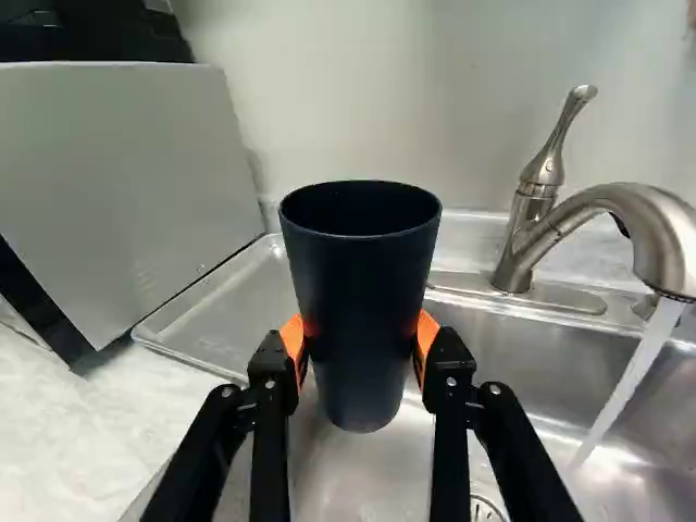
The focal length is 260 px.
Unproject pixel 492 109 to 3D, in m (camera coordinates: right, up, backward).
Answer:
(0.200, 0.242, -0.383)

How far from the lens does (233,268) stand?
1.591 ft

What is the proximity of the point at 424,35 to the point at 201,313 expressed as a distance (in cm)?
52.7

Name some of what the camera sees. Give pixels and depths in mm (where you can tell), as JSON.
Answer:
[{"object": "dark cup", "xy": [359, 294]}, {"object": "shallow metal tray", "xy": [223, 296], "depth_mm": 446}, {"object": "faucet", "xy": [612, 209], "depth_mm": 200}]

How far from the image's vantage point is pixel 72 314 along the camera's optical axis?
281 mm

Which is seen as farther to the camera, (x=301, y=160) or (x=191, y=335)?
(x=301, y=160)

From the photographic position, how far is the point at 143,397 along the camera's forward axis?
291 mm

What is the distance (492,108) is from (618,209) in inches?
10.68

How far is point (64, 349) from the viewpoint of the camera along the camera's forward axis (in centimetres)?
28.0

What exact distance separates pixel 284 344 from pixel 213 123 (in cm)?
43.1

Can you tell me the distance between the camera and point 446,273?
45.1 cm

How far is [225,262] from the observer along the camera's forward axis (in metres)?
0.473

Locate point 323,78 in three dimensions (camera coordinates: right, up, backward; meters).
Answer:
(-0.057, 0.326, -0.434)

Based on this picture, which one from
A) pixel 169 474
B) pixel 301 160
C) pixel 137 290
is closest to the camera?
pixel 169 474

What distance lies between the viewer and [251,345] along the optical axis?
34.6cm

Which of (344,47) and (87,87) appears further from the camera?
(344,47)

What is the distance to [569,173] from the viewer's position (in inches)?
15.45

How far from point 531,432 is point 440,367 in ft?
0.132
